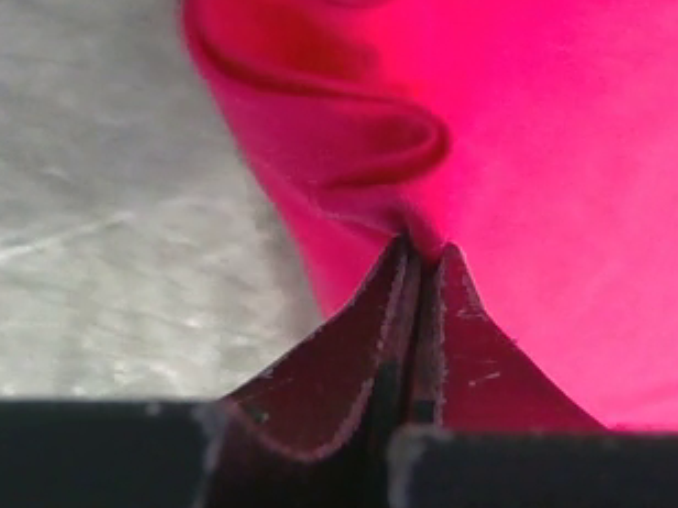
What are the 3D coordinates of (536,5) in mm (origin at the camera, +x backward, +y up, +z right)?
(-185, 55, 44)

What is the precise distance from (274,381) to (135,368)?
0.158m

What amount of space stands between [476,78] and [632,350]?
21.7 cm

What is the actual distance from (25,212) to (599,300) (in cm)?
21.1

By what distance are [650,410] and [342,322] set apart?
387 millimetres

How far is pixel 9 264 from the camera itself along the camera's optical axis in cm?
19.3

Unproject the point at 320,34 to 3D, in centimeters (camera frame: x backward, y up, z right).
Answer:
(-16.4, 4.2, -0.3)

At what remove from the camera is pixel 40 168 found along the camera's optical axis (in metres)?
0.174

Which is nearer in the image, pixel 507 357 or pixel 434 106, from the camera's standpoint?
pixel 507 357

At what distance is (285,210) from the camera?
19.7cm

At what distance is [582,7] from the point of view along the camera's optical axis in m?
0.191

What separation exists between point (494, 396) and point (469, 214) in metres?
0.160

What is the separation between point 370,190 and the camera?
0.577 ft

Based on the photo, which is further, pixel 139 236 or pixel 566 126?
pixel 566 126

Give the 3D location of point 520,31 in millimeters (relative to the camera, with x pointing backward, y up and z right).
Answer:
(-189, 51, 41)

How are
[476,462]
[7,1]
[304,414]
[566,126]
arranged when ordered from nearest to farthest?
[476,462] → [304,414] → [7,1] → [566,126]

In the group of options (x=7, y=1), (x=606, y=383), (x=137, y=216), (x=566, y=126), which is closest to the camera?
(x=7, y=1)

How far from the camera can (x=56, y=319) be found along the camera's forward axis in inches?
8.35

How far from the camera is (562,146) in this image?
23.1cm

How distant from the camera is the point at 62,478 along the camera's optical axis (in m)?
0.035

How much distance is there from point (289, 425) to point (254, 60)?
102mm

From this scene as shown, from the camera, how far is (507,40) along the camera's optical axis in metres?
0.190
